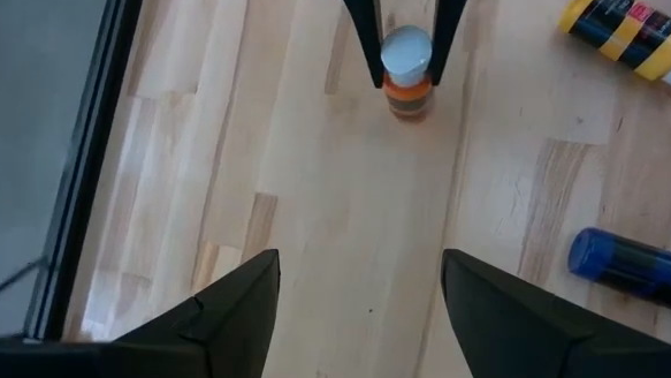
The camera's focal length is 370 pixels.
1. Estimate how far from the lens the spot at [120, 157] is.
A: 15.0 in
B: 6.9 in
A
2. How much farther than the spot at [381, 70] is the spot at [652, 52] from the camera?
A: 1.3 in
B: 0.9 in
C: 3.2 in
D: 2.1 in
A
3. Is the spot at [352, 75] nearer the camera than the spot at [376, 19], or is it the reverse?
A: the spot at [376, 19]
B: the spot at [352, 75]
A
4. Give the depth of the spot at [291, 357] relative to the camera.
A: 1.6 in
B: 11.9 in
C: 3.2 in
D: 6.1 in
B
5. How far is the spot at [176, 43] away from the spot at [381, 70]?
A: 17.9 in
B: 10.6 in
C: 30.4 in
B
